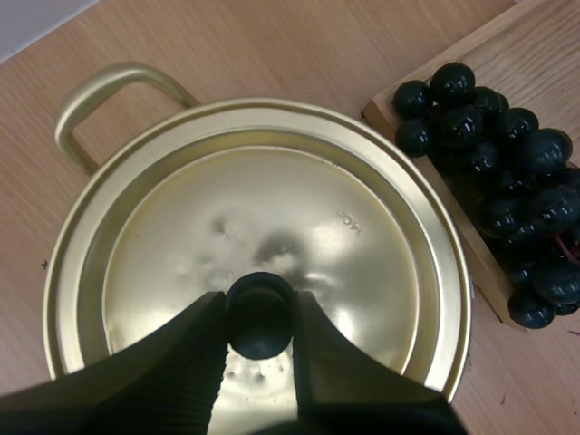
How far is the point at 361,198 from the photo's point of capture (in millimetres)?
150

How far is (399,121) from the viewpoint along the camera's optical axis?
195mm

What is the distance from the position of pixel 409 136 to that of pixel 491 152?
4.0 cm

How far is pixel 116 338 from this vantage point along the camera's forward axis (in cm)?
14.6

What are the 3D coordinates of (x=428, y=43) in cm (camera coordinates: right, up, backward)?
(8.4, 11.0, -22.3)

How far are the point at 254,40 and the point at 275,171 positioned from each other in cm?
11.6

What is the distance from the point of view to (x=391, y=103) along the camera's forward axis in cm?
19.7

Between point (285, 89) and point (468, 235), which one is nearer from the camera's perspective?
point (468, 235)

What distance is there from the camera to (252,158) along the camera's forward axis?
0.494 ft

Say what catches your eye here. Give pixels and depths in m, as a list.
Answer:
- small black knob (259, 317): 0.119 m

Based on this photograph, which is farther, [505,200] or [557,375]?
[557,375]

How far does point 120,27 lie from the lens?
216 mm

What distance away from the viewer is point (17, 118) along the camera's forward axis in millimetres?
212

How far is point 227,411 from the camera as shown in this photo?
13.8cm

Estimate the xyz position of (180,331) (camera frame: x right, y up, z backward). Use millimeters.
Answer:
(-29, -29, -89)

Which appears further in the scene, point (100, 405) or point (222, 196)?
point (222, 196)

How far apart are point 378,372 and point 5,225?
9.49 inches

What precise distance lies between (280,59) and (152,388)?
203 mm
